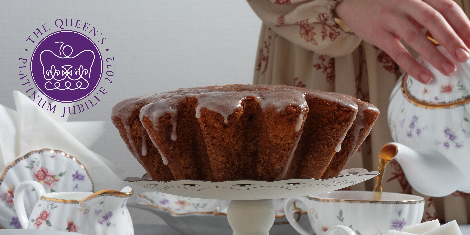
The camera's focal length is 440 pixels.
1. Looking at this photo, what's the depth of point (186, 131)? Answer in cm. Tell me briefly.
That's 43 cm.
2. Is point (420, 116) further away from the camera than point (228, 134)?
yes
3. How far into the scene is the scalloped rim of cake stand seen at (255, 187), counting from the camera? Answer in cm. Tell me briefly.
It's roughly 38 cm from the lens.
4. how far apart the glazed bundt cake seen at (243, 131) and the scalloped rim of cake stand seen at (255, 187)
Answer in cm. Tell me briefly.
Roughly 6 cm in a straight line.
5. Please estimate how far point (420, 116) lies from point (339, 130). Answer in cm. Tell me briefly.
Looks like 24 cm.
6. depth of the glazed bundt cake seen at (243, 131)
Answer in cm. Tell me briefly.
The camera is 41 cm from the glazed bundt cake seen at (243, 131).
